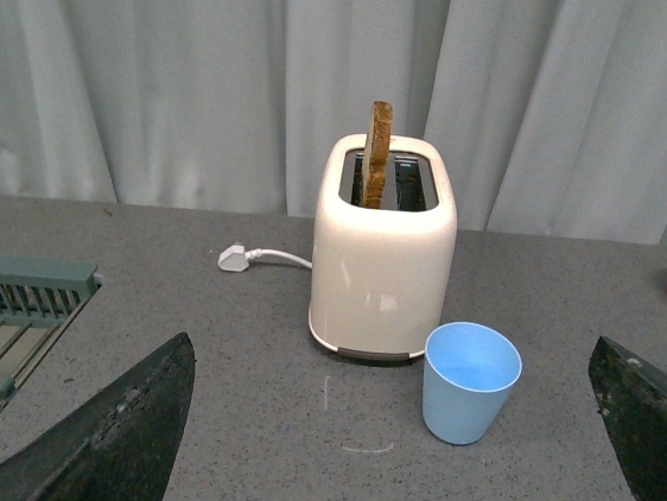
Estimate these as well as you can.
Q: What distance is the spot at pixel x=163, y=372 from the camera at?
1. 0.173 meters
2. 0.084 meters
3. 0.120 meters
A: 2
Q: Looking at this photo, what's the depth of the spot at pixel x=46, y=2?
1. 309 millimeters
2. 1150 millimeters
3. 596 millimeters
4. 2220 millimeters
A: 3
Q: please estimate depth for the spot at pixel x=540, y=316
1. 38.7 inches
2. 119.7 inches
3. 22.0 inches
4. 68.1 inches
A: 3
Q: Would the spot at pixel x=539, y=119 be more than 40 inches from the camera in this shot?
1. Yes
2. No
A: 2
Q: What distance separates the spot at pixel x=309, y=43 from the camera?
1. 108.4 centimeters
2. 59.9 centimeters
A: 2
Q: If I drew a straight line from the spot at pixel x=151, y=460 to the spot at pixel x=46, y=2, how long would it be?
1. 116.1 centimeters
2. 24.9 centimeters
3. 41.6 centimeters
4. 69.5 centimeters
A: 4
